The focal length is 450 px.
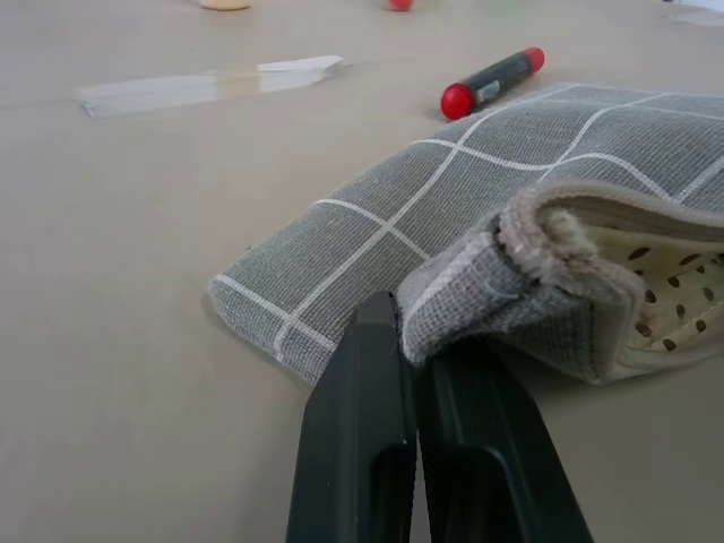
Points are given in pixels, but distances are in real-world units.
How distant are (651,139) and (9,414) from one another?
0.16 metres

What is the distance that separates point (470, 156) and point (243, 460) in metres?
0.10

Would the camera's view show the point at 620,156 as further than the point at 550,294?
Yes

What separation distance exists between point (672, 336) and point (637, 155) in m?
0.04

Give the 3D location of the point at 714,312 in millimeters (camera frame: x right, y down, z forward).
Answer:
(85, 10, 106)

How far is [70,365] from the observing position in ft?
0.36

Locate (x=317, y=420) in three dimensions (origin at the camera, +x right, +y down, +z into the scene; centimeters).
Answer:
(-0.6, 2.0, 6.1)

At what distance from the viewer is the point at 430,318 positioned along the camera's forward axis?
2.60 inches

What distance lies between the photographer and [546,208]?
6.0cm

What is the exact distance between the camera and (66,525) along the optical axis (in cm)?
8.4

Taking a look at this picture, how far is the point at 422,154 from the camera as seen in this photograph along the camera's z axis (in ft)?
0.42

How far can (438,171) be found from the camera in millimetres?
125

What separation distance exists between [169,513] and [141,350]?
0.143 ft

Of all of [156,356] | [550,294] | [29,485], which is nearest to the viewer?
[550,294]

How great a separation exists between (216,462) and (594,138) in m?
0.12

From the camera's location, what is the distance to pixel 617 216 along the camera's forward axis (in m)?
0.07

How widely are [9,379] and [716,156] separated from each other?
0.18 m

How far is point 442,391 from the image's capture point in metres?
0.06

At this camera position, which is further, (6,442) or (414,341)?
(6,442)

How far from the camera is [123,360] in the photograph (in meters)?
0.11

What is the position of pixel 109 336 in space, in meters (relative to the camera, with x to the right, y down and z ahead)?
(-0.068, 0.017, 0.118)

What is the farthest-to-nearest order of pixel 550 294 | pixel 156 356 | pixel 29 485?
pixel 156 356 → pixel 29 485 → pixel 550 294

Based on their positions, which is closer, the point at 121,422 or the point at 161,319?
the point at 121,422
